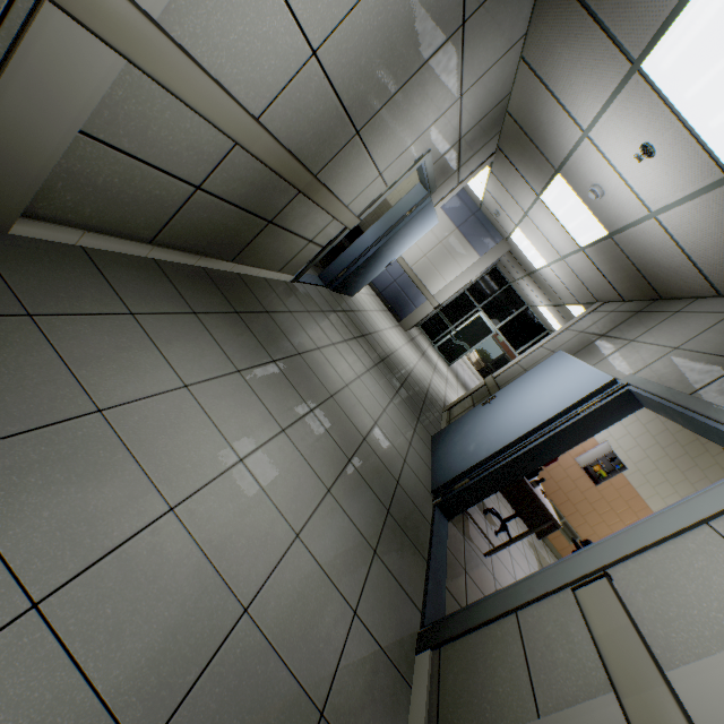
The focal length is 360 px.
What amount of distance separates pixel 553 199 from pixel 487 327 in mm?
7490

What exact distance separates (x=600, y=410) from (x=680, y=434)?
4.41 meters

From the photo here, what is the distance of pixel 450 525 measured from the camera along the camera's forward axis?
3.71m

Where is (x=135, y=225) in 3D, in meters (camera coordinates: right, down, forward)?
(-1.36, -0.81, 2.16)

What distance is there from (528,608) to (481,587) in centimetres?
172

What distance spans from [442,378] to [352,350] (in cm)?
555

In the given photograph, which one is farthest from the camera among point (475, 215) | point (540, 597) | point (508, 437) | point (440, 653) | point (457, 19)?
point (475, 215)

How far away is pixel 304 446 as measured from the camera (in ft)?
8.23

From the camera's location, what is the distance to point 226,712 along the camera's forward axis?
46.6 inches

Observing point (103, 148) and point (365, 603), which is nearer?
point (103, 148)

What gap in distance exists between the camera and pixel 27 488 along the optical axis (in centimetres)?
114

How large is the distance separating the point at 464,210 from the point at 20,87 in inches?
354

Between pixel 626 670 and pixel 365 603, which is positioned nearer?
pixel 626 670

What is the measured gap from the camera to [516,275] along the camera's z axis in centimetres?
1047

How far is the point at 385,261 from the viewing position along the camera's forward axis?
629 centimetres

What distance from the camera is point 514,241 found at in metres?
8.20

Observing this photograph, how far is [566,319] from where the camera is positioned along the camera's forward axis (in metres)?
8.98

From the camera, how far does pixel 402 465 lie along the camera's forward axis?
145 inches

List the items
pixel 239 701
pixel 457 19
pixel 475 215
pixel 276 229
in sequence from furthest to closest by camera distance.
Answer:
pixel 475 215, pixel 276 229, pixel 457 19, pixel 239 701

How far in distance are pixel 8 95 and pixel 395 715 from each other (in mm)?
2964

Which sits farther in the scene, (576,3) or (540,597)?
(576,3)

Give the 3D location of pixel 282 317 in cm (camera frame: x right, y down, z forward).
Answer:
(-80, -45, 363)

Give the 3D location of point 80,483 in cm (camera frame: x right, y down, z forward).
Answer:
(-98, 42, 126)
